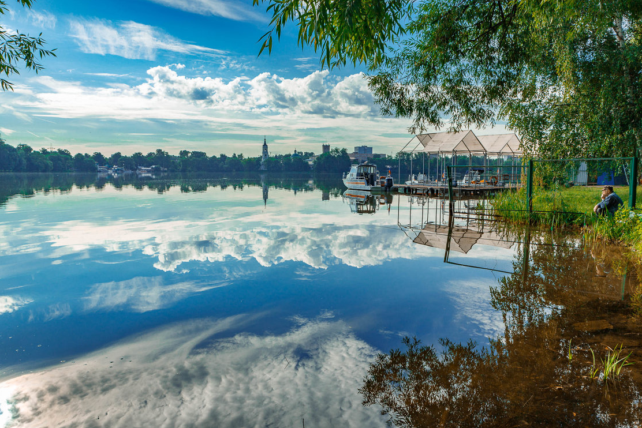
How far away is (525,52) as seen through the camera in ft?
30.4

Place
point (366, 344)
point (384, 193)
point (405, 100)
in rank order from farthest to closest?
point (384, 193) > point (405, 100) > point (366, 344)

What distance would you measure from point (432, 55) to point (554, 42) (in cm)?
743

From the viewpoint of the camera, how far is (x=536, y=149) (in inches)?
605

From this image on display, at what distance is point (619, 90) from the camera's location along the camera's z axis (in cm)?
1273

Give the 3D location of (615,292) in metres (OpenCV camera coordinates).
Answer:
(4.27, 1.14, 5.40)

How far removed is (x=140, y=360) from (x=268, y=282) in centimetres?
281

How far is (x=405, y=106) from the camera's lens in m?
11.1

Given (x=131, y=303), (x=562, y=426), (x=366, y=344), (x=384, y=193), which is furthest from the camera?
(x=384, y=193)

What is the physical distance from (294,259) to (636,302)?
5.73 meters

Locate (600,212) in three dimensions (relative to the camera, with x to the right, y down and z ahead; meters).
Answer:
(7.23, -0.03, 9.67)

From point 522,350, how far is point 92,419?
12.7 ft

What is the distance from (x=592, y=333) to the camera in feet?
13.3

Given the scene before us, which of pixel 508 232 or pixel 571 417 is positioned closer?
pixel 571 417

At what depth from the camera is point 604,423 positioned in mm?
2608

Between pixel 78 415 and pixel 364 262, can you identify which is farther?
pixel 364 262

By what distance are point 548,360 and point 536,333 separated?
0.63 m

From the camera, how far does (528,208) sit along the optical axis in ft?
40.8

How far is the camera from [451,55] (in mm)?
8626

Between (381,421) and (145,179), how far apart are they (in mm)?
65215

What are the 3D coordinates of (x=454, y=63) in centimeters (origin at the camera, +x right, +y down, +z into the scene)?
(315, -354, 895)

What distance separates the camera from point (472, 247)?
9296mm
